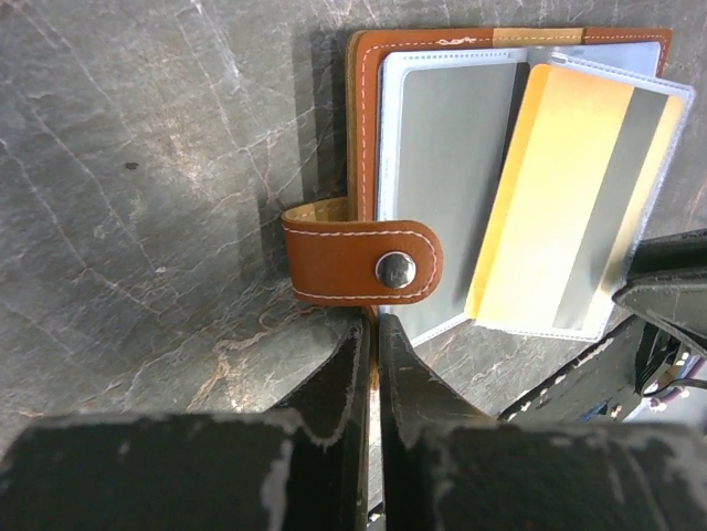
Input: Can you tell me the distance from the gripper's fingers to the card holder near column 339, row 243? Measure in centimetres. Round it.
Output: 4
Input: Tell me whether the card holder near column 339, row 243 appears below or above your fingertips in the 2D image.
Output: above
